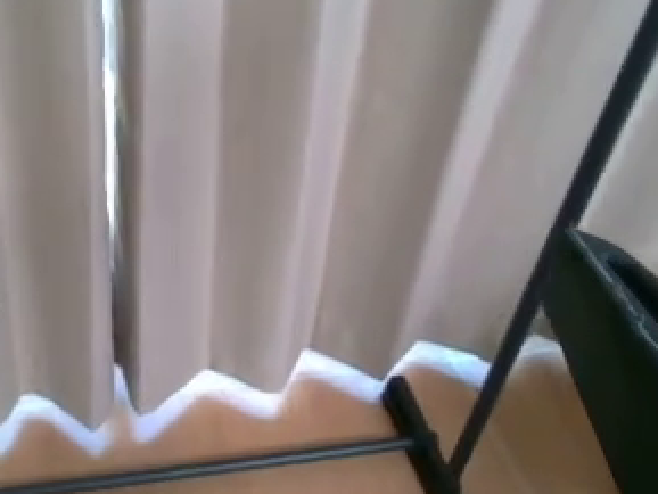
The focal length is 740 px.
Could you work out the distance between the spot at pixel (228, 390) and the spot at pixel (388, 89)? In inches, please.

I'd say 19.9 in.

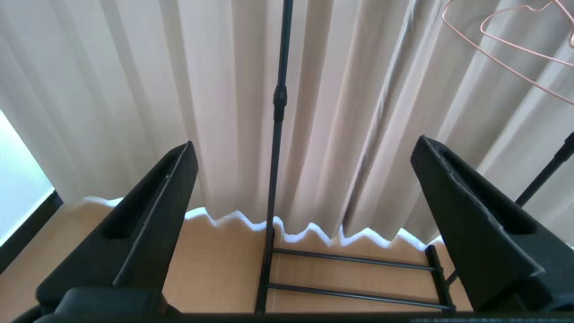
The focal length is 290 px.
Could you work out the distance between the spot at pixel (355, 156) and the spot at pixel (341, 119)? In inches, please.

I'd say 5.5 in.

